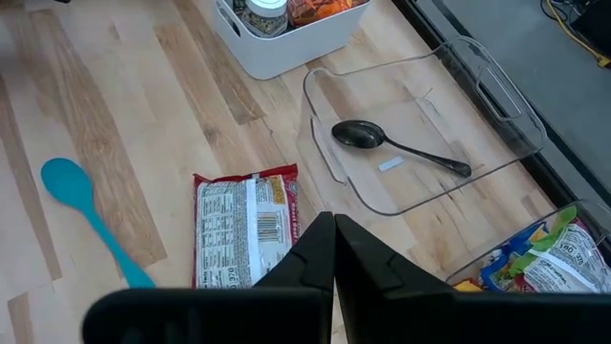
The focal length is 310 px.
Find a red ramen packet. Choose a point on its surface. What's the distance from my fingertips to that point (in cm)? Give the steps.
Where the fingertips would meet: at (336, 227), depth ≈ 10.9 cm
Red ramen packet: at (246, 223), depth ≈ 31.0 cm
Ahead = object depth - fingertip depth = 31.0 - 10.9 = 20.1 cm
Right of the fingertips ≈ -7.0 cm
Down from the fingertips ≈ 3.0 cm
Straight-line distance = √(ahead² + right² + down²) = √(20.1² + (-7.0)² + 3.0²) = 21.5 cm
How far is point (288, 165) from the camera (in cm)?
36.2
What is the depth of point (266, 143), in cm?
39.6
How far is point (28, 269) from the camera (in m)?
0.292
